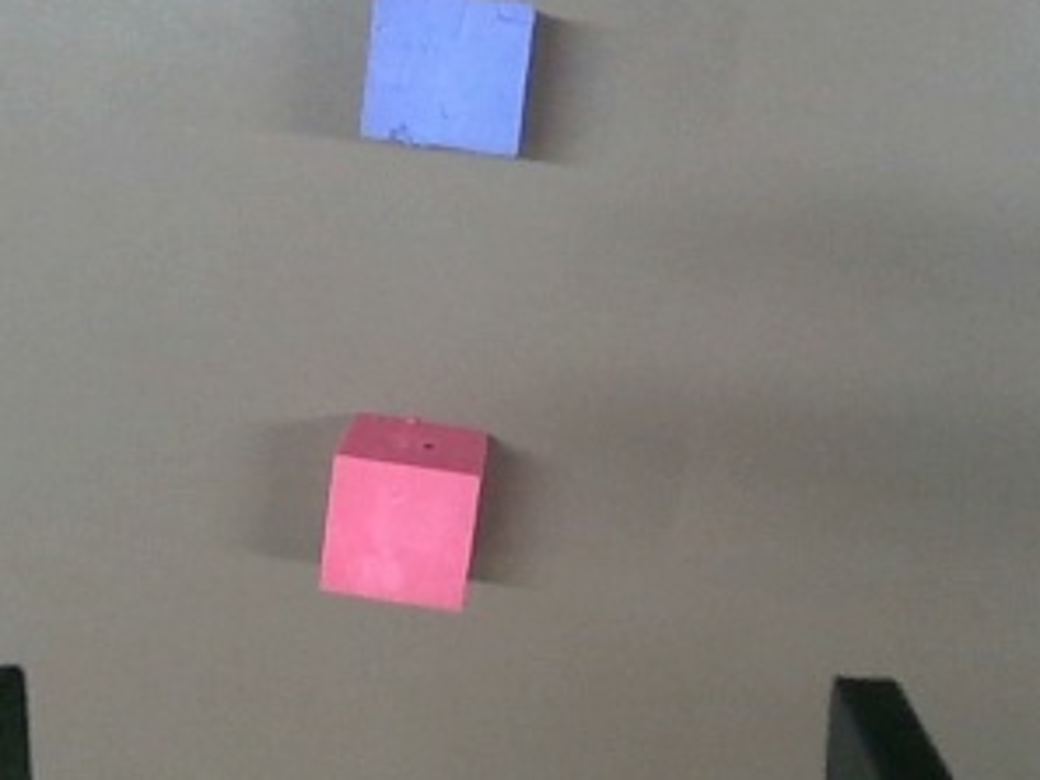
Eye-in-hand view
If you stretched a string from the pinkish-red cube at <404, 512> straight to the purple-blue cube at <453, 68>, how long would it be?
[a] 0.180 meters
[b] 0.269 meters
a
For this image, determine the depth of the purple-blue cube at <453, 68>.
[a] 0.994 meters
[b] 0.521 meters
b
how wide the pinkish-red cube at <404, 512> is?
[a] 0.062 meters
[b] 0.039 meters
a
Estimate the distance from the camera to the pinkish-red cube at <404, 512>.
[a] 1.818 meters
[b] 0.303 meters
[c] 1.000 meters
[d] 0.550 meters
d
